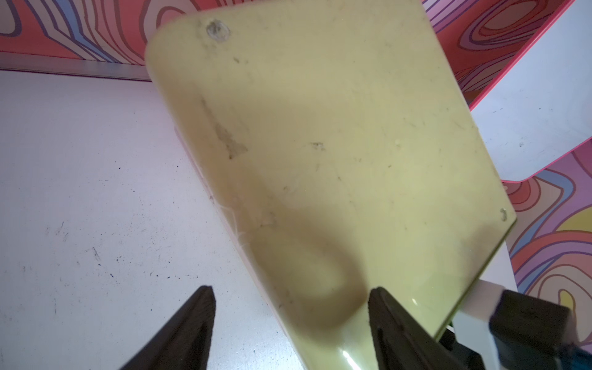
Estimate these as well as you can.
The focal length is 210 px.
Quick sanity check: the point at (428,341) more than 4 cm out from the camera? Yes
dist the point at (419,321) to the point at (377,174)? Approximately 7.7 cm
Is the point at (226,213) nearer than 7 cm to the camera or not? No
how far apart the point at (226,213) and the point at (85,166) Approximately 28.4 cm
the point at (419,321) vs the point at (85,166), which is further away The point at (85,166)
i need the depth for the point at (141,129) Approximately 27.7 cm
